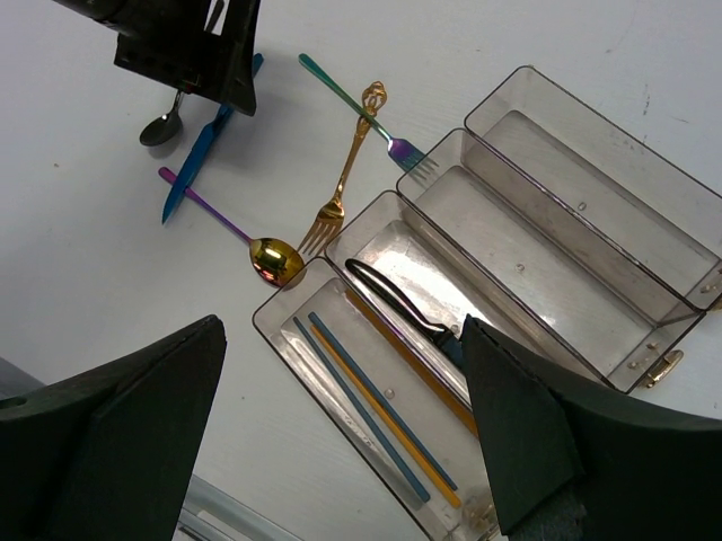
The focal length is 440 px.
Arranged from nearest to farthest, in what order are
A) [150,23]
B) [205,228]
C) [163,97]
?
[150,23] < [205,228] < [163,97]

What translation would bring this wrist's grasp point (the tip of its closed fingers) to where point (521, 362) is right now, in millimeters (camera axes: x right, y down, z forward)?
(43, 3, -48)

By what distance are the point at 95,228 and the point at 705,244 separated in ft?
1.913

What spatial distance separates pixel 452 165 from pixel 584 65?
163mm

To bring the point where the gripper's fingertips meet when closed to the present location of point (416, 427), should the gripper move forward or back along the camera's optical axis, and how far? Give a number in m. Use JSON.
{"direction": "forward", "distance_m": 0.215}

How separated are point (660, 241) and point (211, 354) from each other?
383 mm

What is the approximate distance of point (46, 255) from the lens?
47.6 cm

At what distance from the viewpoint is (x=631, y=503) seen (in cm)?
6.0

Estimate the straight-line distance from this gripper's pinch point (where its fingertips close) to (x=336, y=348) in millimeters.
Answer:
249

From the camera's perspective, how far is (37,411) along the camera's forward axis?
2.68 inches

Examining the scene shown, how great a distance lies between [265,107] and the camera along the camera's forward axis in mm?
474

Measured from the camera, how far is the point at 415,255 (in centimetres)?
40.3

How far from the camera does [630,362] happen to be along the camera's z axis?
1.123 feet

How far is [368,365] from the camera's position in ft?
1.263

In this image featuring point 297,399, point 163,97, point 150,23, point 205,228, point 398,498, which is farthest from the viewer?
point 163,97

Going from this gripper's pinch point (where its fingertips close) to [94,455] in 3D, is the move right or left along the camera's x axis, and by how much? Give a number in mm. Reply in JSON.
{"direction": "left", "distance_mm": 40}

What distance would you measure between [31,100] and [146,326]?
1.137ft

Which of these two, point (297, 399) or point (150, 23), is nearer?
point (150, 23)

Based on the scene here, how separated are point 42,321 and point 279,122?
1.062 feet

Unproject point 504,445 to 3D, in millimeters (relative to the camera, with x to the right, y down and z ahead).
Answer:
(35, 41, 106)

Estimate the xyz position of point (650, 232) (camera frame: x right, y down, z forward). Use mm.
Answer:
(246, -38, 373)

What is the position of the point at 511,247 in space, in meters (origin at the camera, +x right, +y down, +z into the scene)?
(0.133, -0.026, 0.390)

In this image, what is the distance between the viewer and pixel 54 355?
443 millimetres

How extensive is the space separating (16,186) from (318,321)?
406 millimetres

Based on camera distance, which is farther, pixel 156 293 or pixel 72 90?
pixel 72 90

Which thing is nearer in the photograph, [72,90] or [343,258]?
[343,258]

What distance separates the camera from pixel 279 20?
0.502m
